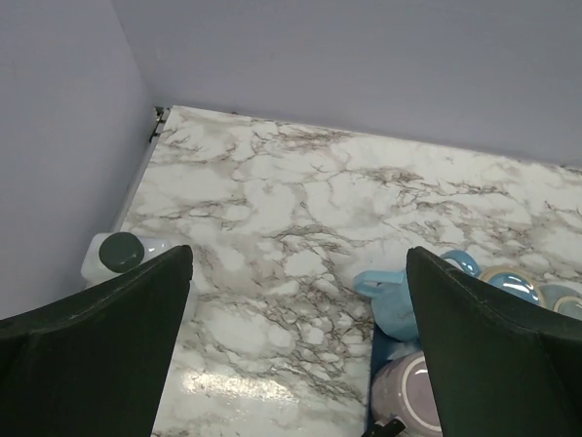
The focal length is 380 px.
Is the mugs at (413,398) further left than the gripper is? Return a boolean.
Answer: False
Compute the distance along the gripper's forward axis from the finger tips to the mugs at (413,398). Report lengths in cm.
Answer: 1.6
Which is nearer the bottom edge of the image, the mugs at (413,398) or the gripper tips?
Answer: The mugs at (413,398)
